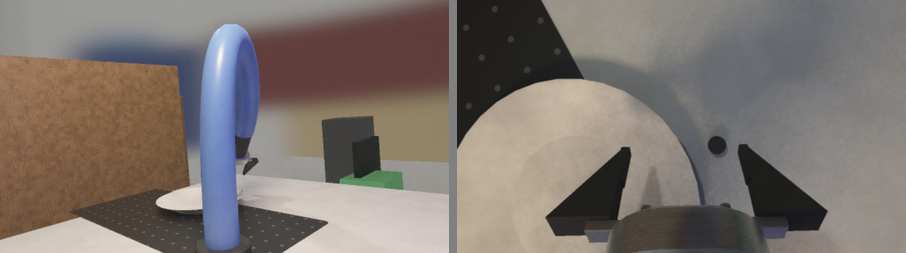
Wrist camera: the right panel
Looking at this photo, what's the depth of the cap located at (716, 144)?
Approx. 22.1 centimeters.
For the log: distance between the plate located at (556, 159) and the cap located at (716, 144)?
Approx. 14.3 centimeters.
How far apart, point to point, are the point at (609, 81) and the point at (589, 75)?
Approx. 2.0 centimeters.
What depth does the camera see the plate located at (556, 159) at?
Approx. 23.9 centimeters.
